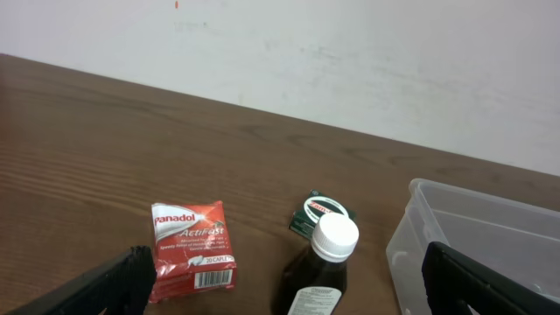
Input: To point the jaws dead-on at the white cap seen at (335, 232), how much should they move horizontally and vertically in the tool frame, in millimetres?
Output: right 37mm / down 59mm
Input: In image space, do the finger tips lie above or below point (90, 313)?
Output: above
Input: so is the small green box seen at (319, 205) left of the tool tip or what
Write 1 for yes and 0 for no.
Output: 0
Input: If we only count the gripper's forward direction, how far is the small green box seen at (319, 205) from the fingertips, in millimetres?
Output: 217mm
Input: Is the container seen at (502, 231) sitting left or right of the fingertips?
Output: right
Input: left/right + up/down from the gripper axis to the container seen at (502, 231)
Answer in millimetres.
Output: right 254mm / down 146mm
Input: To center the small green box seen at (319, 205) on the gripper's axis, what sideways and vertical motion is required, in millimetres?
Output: right 46mm / down 133mm
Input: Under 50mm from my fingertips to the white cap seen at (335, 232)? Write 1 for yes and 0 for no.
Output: 0
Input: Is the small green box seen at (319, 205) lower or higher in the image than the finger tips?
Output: higher
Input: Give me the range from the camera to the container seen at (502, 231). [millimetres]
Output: 324mm
